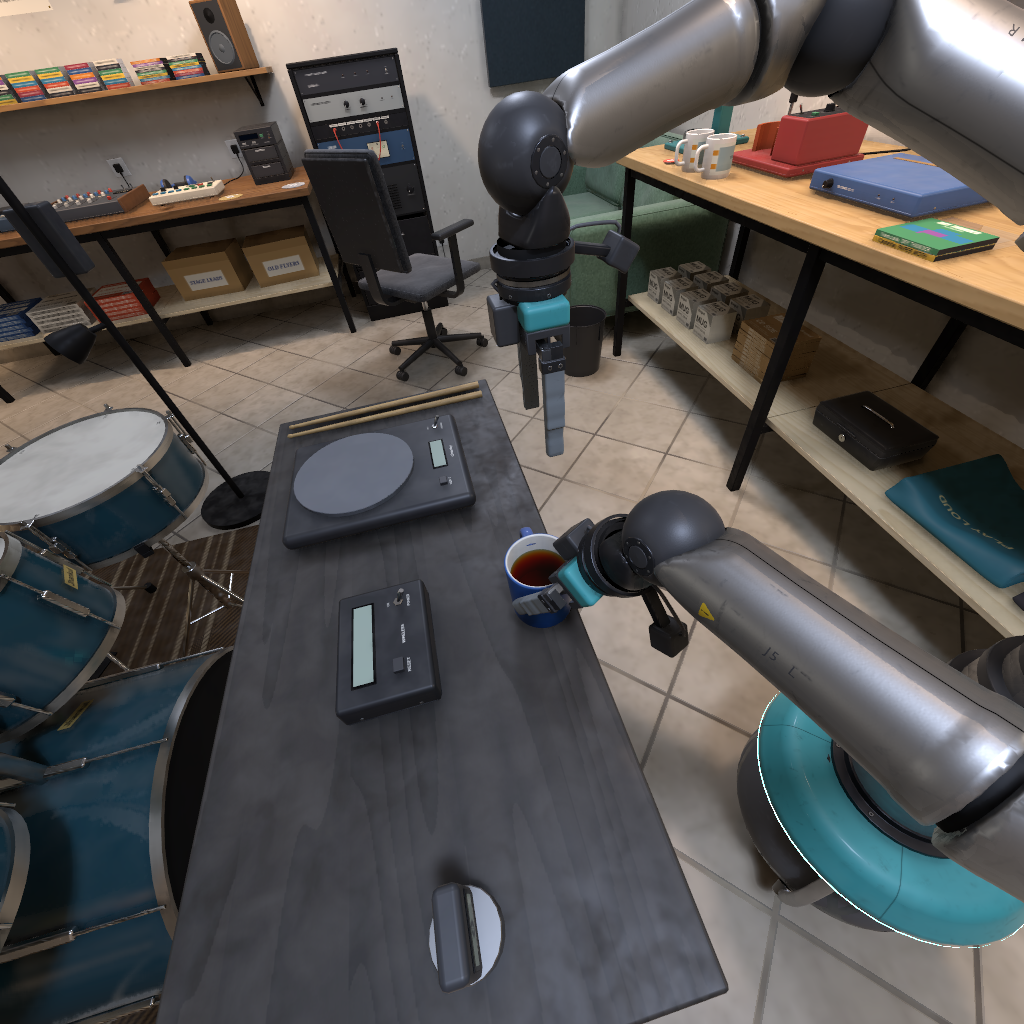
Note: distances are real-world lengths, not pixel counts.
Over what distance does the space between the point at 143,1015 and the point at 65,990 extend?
16.37 inches

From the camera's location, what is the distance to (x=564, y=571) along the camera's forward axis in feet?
1.266

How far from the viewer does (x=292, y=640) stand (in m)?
0.583

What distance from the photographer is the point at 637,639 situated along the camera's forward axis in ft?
4.173

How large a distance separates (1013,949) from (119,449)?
1965 mm

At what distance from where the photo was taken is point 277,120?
2604mm

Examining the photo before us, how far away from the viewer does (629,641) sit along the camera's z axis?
1.270 meters

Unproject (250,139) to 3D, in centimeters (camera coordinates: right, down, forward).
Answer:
(-137.1, -195.3, 233.1)

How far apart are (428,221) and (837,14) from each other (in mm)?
2829

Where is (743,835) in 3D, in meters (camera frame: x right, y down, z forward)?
(0.495, 0.691, 0.950)

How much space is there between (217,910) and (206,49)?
3681 millimetres

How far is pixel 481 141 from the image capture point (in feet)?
1.001

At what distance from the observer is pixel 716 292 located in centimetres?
183.9

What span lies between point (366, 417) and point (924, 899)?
1.130 m

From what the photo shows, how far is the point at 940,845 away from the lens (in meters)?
0.189

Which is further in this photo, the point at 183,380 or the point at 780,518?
the point at 183,380

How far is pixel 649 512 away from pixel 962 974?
3.901 feet

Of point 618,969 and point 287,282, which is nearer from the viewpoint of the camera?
point 618,969

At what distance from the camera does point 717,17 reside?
30.3 centimetres

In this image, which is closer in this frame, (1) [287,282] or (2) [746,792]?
(2) [746,792]

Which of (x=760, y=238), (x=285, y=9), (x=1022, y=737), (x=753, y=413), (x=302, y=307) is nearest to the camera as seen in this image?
(x=1022, y=737)

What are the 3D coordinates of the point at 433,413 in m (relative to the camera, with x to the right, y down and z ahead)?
(-0.160, -0.201, 0.909)

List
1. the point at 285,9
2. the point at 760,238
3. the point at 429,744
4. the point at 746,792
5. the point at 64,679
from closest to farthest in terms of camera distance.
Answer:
1. the point at 429,744
2. the point at 64,679
3. the point at 746,792
4. the point at 760,238
5. the point at 285,9
